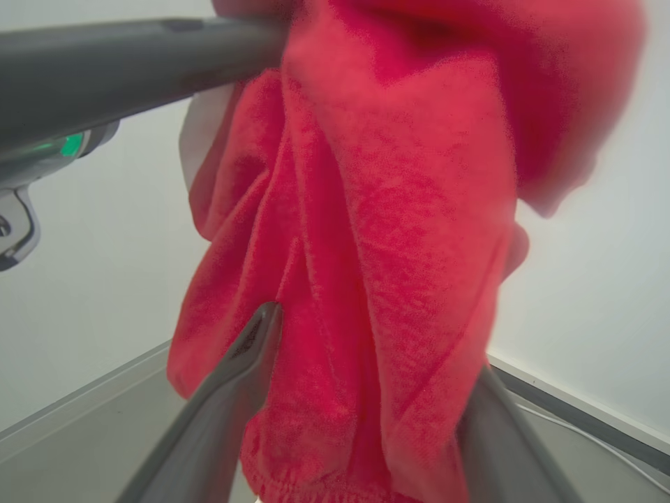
**What's the z-distance of the spot at pixel (74, 241) from the camera? A rough figure will do. Say it as you would aloud.**
fifty-nine centimetres

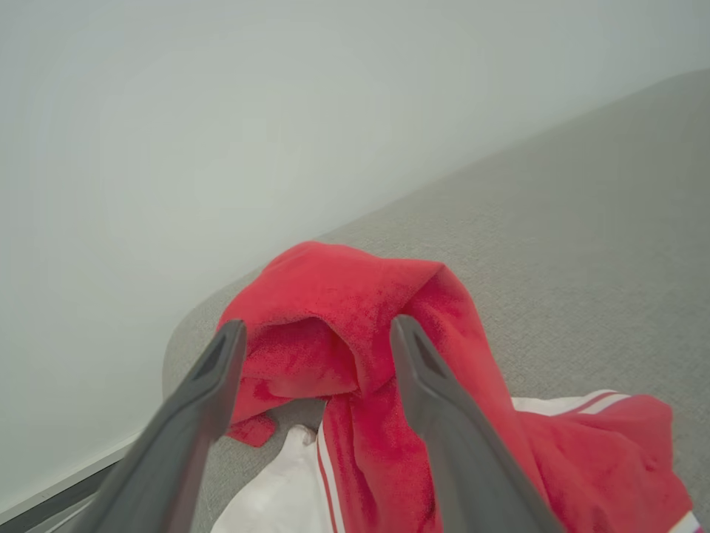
**What's the z-distance of the spot at pixel (490, 299) from the camera? A rough figure will do. Say it as you would aloud.**
twenty-six centimetres

